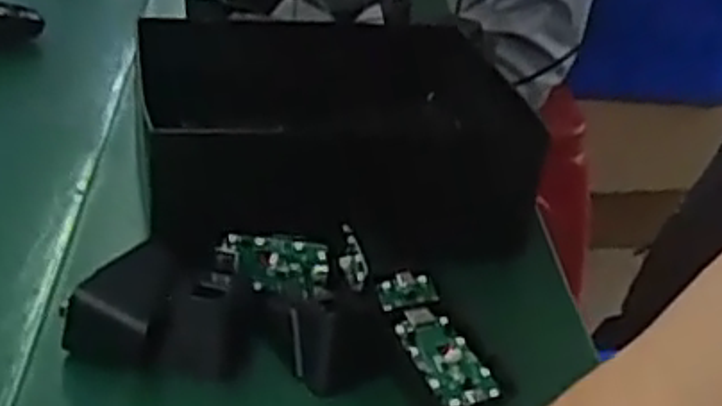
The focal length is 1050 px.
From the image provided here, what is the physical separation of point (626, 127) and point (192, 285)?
4.338 feet

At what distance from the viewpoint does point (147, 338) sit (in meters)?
0.500

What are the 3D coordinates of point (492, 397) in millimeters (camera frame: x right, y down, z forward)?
(60, 89, 472)

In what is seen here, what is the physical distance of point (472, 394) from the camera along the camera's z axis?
18.55 inches

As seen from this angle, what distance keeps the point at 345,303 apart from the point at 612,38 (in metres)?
1.132

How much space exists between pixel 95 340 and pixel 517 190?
275 millimetres

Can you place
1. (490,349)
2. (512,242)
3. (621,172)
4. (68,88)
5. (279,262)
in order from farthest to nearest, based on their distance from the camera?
(621,172), (68,88), (512,242), (279,262), (490,349)

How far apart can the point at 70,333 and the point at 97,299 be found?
0.026m

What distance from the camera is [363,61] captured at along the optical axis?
0.737m

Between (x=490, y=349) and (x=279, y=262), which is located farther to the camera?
(x=279, y=262)

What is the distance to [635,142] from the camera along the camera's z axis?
1747mm

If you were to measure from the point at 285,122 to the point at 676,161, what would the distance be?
4.006ft

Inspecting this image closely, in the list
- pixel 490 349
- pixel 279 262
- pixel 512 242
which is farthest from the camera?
pixel 512 242

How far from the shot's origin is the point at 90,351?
1.656 feet

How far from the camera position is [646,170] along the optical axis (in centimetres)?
178.0

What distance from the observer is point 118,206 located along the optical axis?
2.114 ft

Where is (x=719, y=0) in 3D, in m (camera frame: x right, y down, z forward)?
(0.543, -0.305, 1.603)

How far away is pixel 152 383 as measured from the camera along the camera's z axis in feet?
1.657

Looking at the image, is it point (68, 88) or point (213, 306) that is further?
point (68, 88)

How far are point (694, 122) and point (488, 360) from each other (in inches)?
55.42

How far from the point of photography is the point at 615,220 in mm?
1804

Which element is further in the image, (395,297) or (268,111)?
(268,111)

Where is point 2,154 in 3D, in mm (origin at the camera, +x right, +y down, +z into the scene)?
(-433, -57, 1274)
